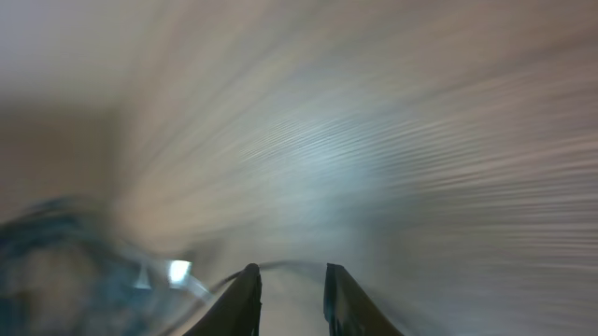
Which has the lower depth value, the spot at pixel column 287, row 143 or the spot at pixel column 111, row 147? spot at pixel column 287, row 143
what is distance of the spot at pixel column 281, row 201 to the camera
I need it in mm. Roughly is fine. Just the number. 286
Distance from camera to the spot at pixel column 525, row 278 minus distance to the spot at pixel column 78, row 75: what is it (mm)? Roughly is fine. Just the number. -596
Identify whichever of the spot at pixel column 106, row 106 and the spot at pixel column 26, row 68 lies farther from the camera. spot at pixel column 106, row 106
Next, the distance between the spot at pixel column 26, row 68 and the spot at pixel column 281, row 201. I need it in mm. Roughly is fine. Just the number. 779
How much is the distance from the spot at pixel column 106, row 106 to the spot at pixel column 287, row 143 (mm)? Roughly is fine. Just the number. 845
